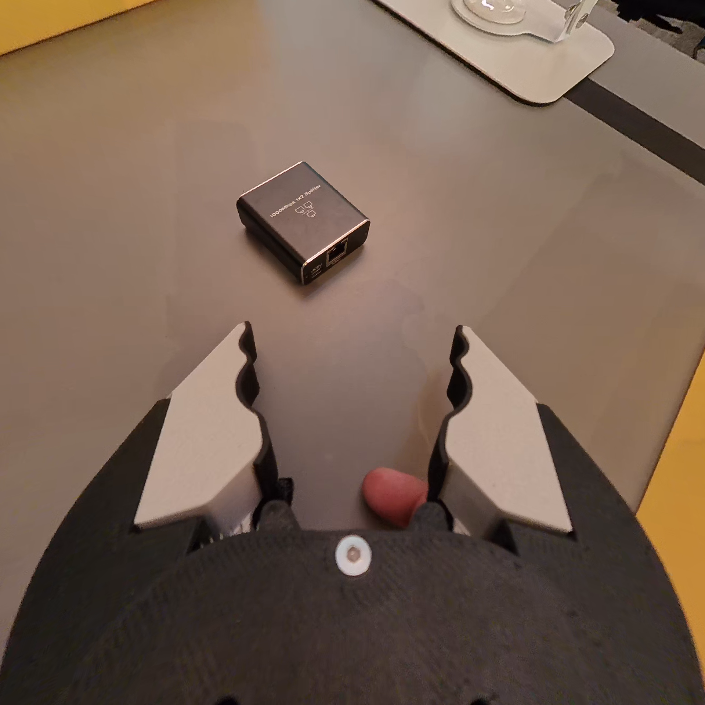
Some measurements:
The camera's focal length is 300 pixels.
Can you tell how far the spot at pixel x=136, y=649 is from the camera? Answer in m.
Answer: 0.040 meters from the camera.
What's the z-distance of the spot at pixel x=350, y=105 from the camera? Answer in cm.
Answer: Maybe 23.2 centimeters.
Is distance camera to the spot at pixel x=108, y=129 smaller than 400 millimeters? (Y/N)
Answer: Y.
